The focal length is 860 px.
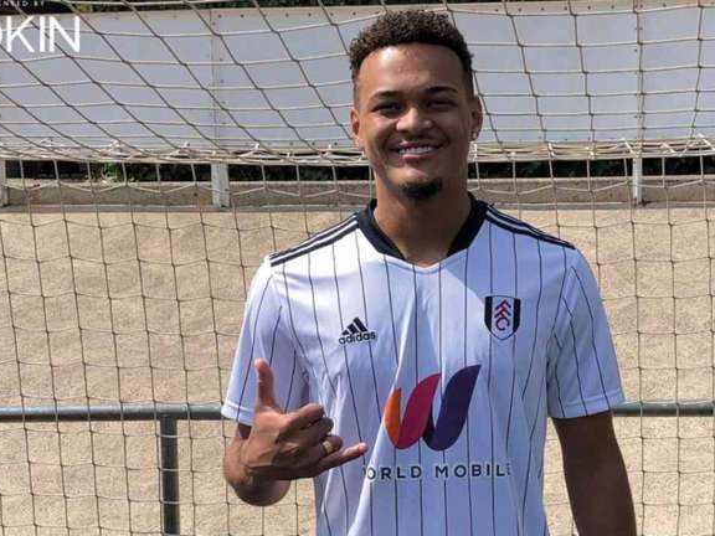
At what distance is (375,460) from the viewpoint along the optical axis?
1375 mm

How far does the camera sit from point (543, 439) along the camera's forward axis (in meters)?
1.43

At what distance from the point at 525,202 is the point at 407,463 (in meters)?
5.59

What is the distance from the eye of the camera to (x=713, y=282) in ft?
20.4

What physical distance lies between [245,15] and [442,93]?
571cm

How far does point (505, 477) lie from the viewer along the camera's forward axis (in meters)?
1.36

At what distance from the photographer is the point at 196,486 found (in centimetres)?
440

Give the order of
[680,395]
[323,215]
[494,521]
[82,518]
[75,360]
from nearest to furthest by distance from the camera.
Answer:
1. [494,521]
2. [82,518]
3. [680,395]
4. [75,360]
5. [323,215]

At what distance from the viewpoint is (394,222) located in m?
1.42

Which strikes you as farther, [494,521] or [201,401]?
[201,401]

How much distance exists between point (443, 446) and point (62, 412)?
174 cm

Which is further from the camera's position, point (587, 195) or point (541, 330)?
point (587, 195)

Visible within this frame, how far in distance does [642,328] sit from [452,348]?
471 cm

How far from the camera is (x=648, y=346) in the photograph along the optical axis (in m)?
5.45

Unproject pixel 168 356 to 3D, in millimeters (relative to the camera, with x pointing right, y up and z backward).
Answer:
(-1286, -604, -5911)

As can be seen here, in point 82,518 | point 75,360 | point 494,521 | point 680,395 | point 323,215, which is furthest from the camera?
point 323,215

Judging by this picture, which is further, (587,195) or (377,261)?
(587,195)

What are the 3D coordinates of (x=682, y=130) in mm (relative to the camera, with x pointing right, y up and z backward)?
(1708, 722, -4429)

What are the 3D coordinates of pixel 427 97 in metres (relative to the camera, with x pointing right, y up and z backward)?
(0.11, 0.27, -1.35)

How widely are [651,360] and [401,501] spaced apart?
4.39m

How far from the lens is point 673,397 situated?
4899mm

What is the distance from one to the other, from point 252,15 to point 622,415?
5.07m

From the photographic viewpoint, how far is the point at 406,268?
139 cm
